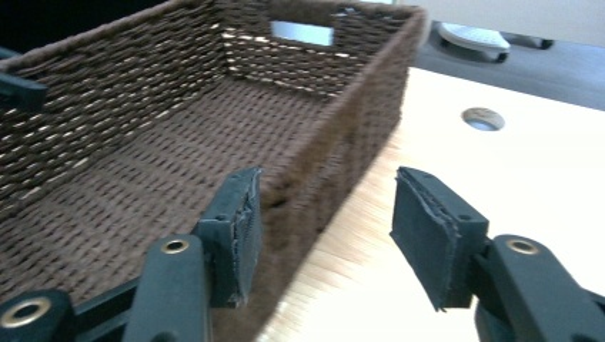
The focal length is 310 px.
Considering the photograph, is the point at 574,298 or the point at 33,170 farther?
the point at 33,170

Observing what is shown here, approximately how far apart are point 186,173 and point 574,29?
1.53m

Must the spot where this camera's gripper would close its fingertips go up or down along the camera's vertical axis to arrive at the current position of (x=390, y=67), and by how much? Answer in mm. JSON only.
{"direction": "up", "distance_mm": 92}

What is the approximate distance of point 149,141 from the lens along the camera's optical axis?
1.118ft

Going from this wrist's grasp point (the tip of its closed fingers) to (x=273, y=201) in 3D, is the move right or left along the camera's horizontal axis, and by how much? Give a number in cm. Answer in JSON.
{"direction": "left", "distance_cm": 2.3}

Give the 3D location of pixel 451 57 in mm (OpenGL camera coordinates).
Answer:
(855, 646, -1762)

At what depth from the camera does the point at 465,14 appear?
52.81 inches

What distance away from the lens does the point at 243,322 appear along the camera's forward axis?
0.18 metres

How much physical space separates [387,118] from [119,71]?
0.911ft

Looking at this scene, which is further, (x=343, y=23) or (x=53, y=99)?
(x=343, y=23)

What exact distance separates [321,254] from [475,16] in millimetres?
1501

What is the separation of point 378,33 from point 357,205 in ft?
0.59

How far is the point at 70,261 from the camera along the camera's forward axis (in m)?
0.24

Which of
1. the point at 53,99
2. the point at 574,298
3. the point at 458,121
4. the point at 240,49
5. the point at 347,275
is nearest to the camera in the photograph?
the point at 574,298

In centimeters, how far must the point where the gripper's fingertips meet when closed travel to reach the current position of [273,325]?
13.9

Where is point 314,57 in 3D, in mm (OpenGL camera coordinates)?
(15, 133, -364)

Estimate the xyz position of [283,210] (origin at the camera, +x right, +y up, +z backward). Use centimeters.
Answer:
(-1.0, -2.1, -16.7)

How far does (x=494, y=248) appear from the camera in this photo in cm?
6.4

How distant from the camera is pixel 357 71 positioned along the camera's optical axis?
347 mm

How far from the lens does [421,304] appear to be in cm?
21.3

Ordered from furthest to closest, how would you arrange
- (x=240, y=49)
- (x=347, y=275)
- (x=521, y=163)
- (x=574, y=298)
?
1. (x=240, y=49)
2. (x=521, y=163)
3. (x=347, y=275)
4. (x=574, y=298)

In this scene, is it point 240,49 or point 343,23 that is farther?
point 240,49

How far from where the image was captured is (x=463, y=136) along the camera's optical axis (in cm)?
34.1

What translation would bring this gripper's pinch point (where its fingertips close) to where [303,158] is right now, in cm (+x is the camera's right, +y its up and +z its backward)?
(-0.8, 1.3, -5.9)

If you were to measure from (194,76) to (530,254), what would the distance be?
1.325 feet

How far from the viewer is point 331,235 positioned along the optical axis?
255 mm

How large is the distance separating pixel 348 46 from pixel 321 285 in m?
0.25
